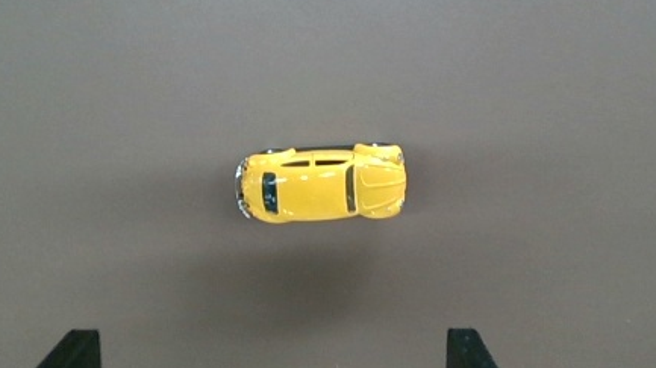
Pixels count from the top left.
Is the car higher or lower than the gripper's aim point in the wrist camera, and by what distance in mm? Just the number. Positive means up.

+3

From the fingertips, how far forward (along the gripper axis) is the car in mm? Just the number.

197

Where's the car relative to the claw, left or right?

right

